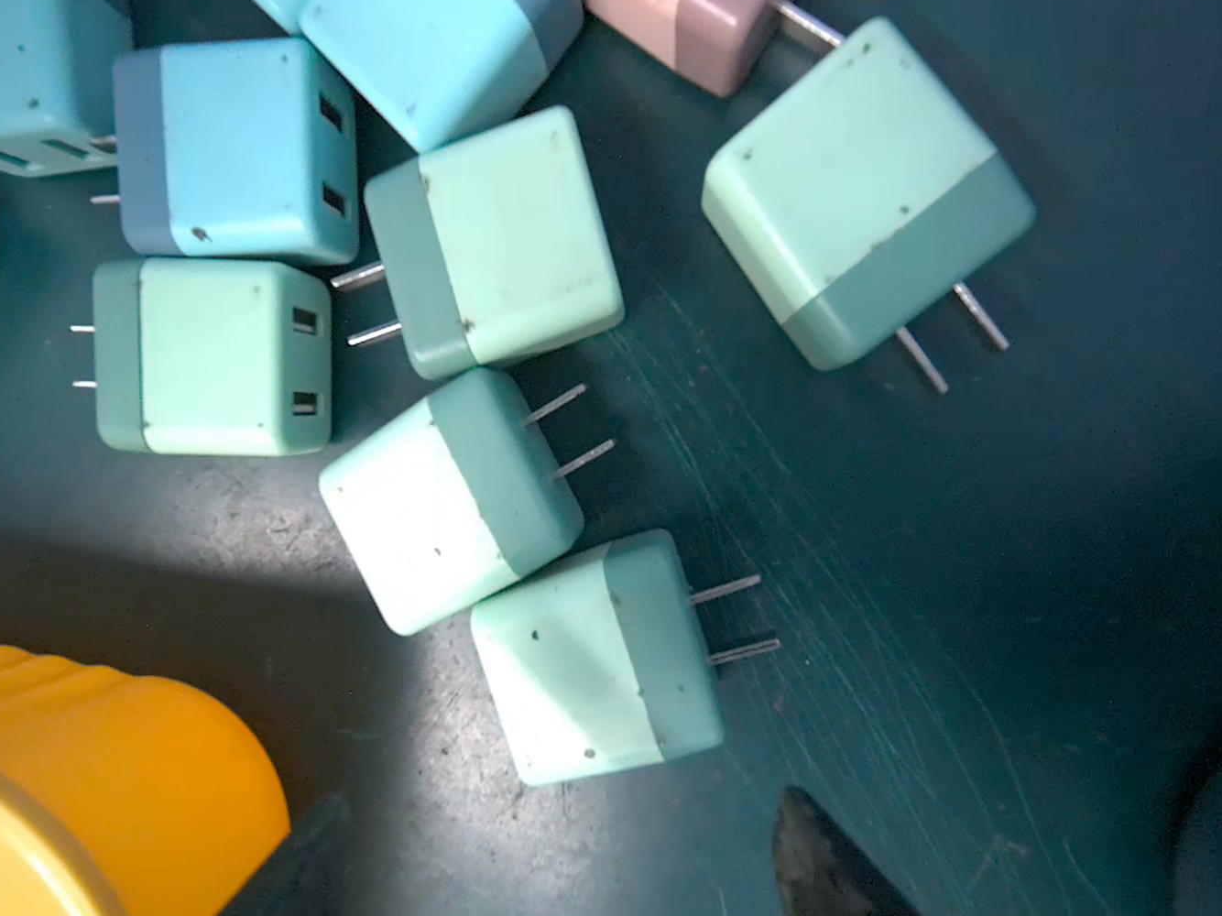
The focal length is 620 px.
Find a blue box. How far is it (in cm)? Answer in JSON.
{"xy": [234, 117], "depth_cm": 13.1}
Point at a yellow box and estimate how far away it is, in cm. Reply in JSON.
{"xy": [76, 797], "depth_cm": 11.1}
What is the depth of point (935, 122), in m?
0.11
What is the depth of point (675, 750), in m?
0.12
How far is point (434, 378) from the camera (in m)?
0.13
